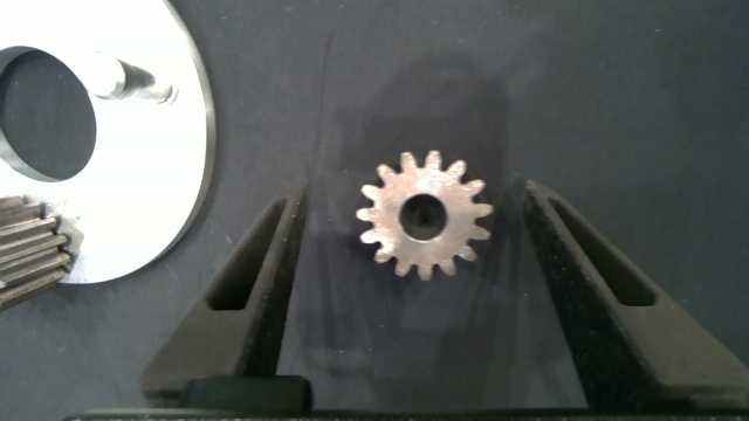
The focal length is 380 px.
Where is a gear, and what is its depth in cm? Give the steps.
Pixel: (430, 183)
Opposite edges: (357, 215), (487, 215)
Apparent span = 487 - 357 = 130 px
True span ≈ 4.1 cm
Distance = focal length · true span / apparent span = 380 · 4.1 / 130 = 12.0 cm
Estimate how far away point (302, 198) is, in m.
0.119
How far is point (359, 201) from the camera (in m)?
0.145
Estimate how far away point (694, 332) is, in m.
0.071
